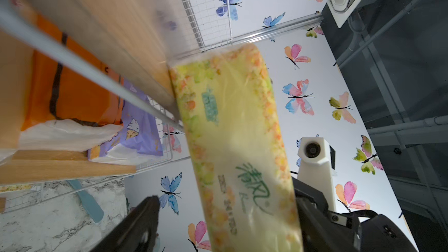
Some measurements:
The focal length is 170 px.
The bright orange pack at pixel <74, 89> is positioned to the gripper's left.
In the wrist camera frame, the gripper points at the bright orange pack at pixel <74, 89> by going up.
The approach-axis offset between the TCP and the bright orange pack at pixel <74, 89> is 7.7cm.
